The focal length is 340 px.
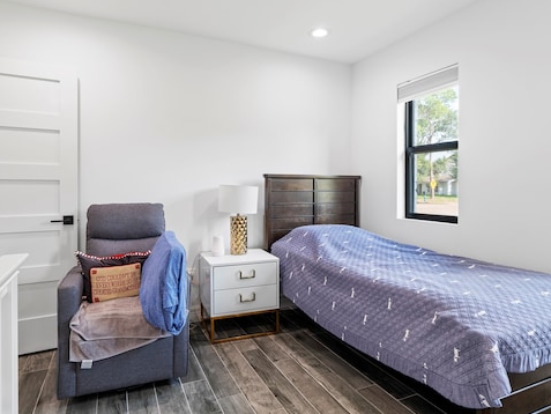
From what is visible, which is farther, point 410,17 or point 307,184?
point 307,184

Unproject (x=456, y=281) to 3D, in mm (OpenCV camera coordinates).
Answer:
(1018, 418, 2001)

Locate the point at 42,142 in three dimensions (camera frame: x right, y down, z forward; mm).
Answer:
(-1715, -472, 2415)

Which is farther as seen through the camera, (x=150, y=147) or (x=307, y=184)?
(x=307, y=184)

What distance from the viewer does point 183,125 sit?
115 inches

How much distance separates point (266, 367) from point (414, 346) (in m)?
1.00

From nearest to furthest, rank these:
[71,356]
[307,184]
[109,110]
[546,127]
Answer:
[71,356]
[546,127]
[109,110]
[307,184]

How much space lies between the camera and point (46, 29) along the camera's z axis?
2457mm

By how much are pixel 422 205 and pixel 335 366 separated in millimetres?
1660

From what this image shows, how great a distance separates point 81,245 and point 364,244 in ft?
7.41

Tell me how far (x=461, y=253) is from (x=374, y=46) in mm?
2021

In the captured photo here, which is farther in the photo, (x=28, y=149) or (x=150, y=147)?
(x=150, y=147)

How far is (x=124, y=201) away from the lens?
8.91 feet

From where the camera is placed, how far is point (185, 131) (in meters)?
2.93

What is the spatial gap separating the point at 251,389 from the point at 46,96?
8.06 ft

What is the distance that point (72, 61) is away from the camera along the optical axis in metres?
2.54

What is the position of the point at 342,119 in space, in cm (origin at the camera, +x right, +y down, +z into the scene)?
(71, -94, 371)

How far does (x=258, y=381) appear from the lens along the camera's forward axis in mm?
2119

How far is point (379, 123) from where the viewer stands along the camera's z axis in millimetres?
3408

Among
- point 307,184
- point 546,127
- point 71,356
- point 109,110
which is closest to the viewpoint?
point 71,356

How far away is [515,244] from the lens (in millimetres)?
2363

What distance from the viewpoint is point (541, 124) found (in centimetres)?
220

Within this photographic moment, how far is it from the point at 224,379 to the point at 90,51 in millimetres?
2602
